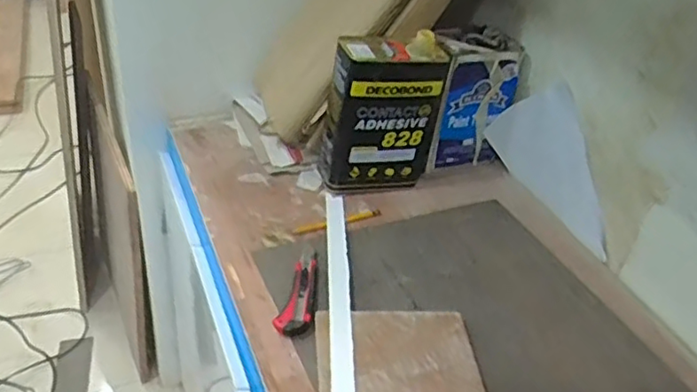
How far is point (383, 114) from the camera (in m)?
1.035
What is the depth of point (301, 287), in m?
0.878
